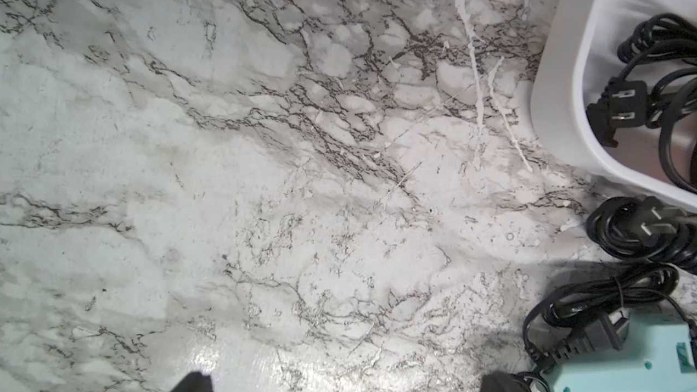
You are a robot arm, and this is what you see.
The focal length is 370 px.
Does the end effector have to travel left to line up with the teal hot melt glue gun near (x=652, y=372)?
No.

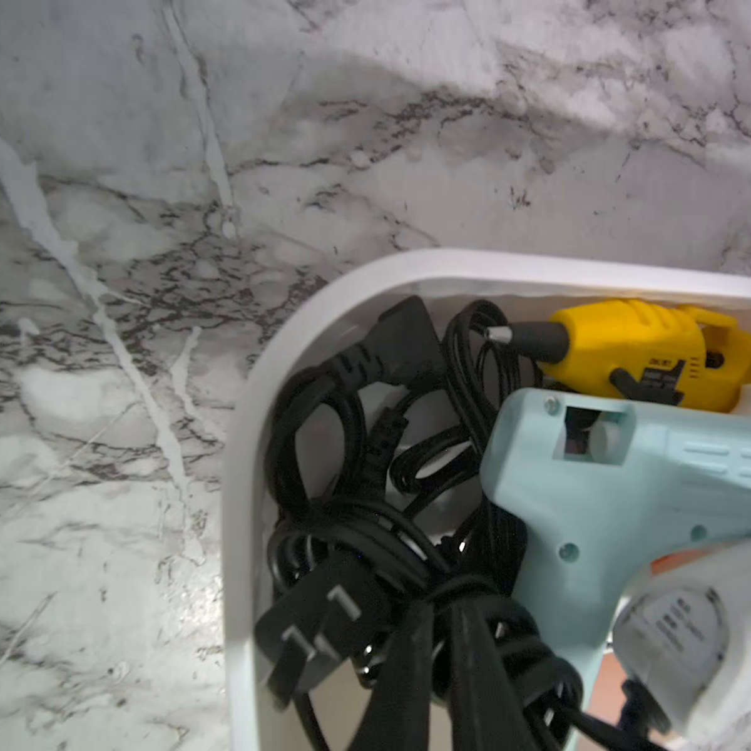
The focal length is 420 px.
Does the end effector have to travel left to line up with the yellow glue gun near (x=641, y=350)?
No.

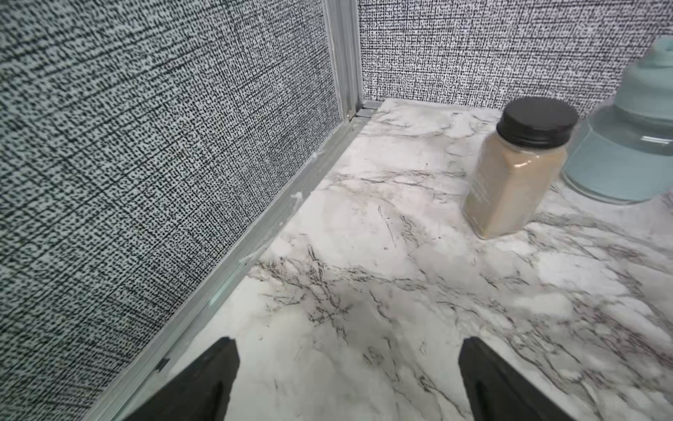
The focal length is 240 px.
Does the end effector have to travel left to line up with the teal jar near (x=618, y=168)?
No.

